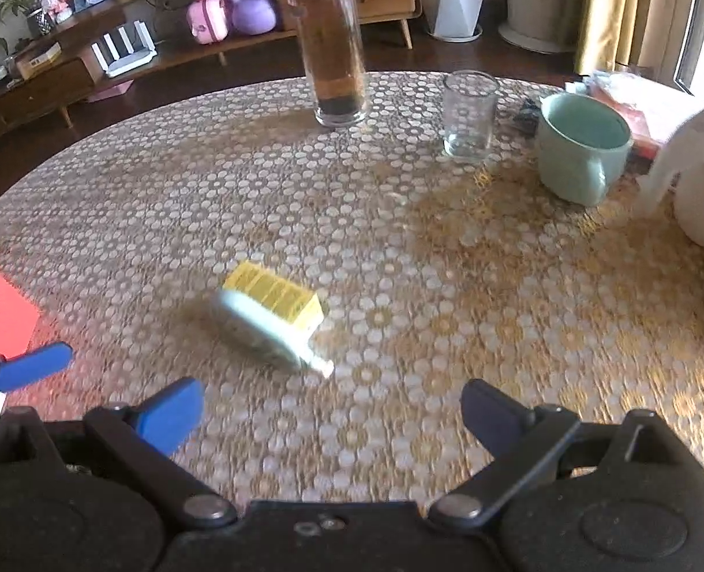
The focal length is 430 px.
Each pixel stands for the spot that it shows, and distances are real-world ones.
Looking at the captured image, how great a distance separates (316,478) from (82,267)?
33.1 cm

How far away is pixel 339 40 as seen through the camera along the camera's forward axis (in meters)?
0.373

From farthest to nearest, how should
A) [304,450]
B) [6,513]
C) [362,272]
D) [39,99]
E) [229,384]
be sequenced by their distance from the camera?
1. [39,99]
2. [362,272]
3. [229,384]
4. [304,450]
5. [6,513]

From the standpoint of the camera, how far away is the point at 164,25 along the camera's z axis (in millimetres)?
1538

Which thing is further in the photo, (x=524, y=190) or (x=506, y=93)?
(x=506, y=93)

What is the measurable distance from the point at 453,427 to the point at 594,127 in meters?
0.296

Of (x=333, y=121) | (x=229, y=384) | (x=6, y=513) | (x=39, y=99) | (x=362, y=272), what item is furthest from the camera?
(x=39, y=99)

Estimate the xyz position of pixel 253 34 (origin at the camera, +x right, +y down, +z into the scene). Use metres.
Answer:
(-0.370, -0.963, 1.412)

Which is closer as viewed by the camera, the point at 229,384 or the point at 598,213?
the point at 229,384

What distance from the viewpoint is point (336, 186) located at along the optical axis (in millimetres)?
405

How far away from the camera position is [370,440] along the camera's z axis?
0.269 metres

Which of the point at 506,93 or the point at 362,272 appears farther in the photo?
the point at 506,93

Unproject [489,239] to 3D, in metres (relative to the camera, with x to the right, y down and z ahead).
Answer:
(0.116, -0.039, 0.348)

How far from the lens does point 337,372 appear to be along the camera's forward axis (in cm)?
29.9

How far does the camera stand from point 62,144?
5.045ft

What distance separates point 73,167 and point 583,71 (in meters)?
1.583

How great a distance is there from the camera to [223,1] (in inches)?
52.26

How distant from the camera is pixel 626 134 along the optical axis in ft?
0.997

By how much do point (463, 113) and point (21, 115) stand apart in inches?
81.34

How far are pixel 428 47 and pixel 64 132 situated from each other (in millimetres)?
1676

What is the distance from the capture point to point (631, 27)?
1.068 m

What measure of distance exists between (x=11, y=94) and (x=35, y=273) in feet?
5.641

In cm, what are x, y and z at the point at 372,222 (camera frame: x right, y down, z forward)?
(1.8, -5.5, 37.4)
